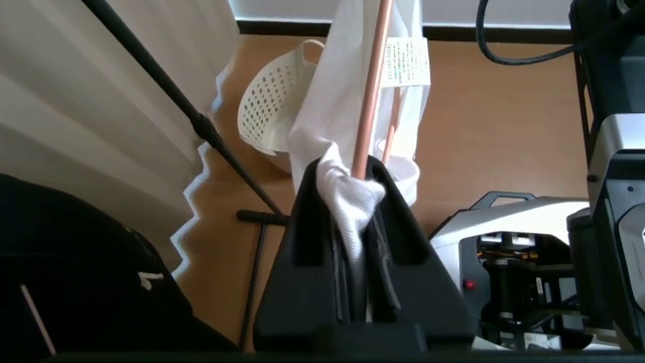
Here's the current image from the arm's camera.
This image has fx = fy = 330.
Prompt: please estimate depth for the point at [444, 158]
A rough figure will do. Reply in plain English.
Response: The point at [444, 158] has a depth from the camera of 50 inches.

Prompt: does the point at [533, 325] exceed 70 inches in distance from the camera
Reply YES or NO.
Response: NO

Prompt: Camera distance of the point at [621, 86]? A rough figure will do. Reply in plain English.
Response: Relative to the camera, the point at [621, 86] sits at a depth of 16 inches.

Prompt: In terms of distance to the camera, which is greater: the point at [614, 75] or the point at [271, 158]? Reply in plain English.
Response: For the point at [614, 75] versus the point at [271, 158], the deeper object is the point at [271, 158].

Prompt: What is the direct line distance between the point at [191, 177] and the point at [614, 75]? A rough figure will do. Reply in plain English.
Response: Straight-line distance, the point at [191, 177] to the point at [614, 75]: 49 inches.

Prompt: What depth would a depth sensor at the camera report for the point at [504, 84]? A rough figure will do. Reply in plain English.
Response: The distance between the camera and the point at [504, 84] comes out to 52 inches.

